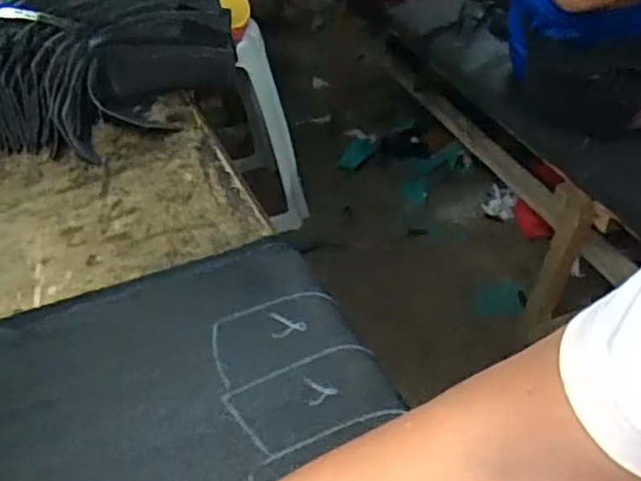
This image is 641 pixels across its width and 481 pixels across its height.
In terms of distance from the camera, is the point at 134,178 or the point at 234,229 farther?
the point at 134,178

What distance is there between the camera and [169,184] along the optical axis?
0.751m

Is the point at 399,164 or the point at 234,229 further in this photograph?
the point at 399,164

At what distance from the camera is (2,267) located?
0.667 metres

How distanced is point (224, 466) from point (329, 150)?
1715 millimetres

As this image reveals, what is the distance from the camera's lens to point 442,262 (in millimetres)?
1690

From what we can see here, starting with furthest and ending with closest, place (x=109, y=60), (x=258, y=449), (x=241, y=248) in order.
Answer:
(x=109, y=60), (x=241, y=248), (x=258, y=449)

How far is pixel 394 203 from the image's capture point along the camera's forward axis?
1.897m

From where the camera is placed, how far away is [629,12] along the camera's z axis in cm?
93.4

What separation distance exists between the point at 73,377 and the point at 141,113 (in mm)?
444

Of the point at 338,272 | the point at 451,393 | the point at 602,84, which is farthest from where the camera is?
the point at 338,272

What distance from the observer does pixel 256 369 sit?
523mm

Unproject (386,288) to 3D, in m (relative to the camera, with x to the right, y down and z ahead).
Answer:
(0.166, 0.119, 1.618)

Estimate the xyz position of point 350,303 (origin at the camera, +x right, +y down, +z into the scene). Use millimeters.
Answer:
(72, 151, 1570)

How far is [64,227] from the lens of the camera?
27.94 inches

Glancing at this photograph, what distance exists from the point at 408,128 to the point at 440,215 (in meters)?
0.427

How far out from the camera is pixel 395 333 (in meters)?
1.488

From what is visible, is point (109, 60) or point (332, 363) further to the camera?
point (109, 60)

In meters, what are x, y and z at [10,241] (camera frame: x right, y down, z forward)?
(-0.328, 0.000, 0.695)

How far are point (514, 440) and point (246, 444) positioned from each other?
24.5cm

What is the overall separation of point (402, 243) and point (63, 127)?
113.0 centimetres

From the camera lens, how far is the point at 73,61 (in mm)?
818

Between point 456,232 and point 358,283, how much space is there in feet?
1.058
